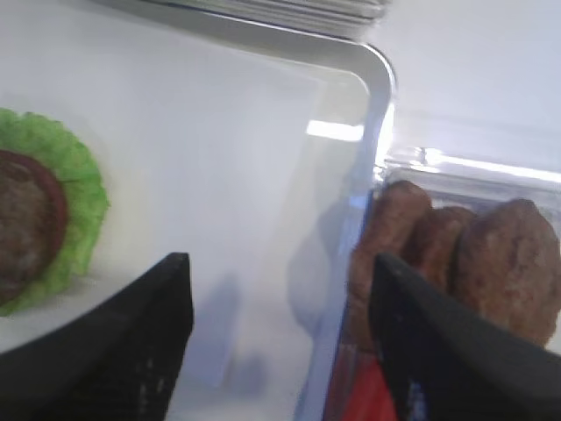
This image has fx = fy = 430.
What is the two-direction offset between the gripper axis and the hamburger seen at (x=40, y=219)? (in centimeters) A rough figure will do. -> 13 centimeters to the left, 3 centimeters down
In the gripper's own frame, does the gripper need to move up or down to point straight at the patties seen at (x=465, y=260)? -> down
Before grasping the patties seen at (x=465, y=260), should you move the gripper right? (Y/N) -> Y
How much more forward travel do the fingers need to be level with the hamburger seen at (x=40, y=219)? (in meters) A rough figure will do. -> 0.11 meters
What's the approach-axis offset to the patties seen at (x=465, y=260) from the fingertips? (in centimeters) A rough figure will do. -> 8 centimeters
